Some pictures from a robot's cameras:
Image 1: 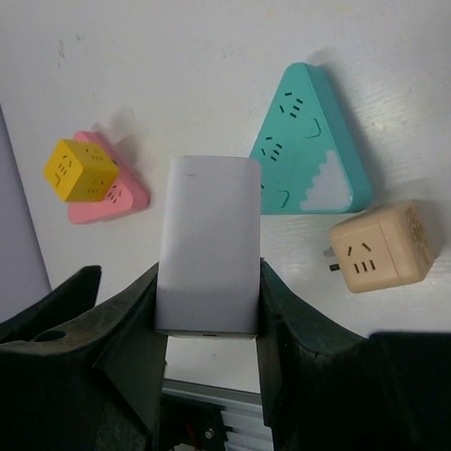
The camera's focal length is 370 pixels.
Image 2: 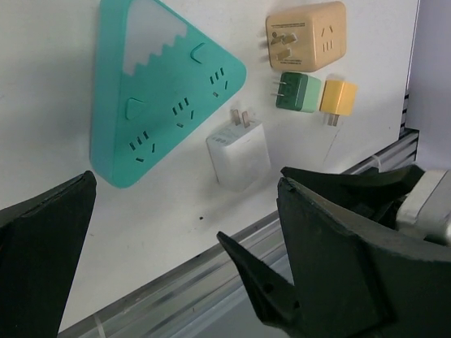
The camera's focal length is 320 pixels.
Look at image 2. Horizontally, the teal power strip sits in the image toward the left.
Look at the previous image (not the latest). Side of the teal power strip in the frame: right.
